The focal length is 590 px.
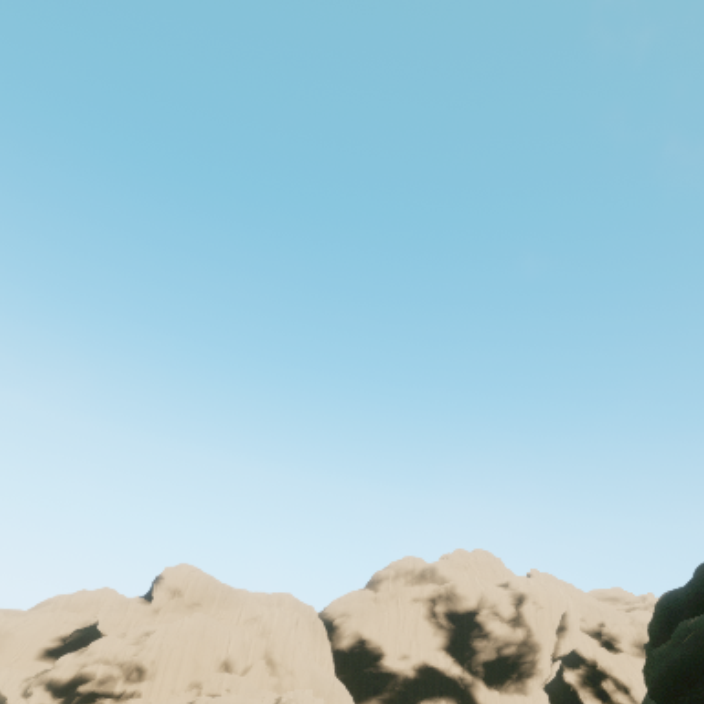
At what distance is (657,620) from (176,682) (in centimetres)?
5500

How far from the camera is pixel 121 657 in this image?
61.9 m

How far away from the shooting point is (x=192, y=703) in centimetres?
5643

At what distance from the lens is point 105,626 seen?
71.3m

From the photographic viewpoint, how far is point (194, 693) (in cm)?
6130

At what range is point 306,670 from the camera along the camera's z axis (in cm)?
7106

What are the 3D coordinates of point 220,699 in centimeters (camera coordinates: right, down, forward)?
(-1388, 3640, 5563)

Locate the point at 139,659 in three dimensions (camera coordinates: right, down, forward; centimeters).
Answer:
(-2450, 3545, 6100)

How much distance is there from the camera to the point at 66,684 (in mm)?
60017

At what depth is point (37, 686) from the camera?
59.8m

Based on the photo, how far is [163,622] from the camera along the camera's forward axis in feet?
239

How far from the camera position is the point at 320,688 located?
69.1m

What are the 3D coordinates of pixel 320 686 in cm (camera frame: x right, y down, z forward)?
(-425, 4302, 6950)

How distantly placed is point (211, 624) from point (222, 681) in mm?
7523
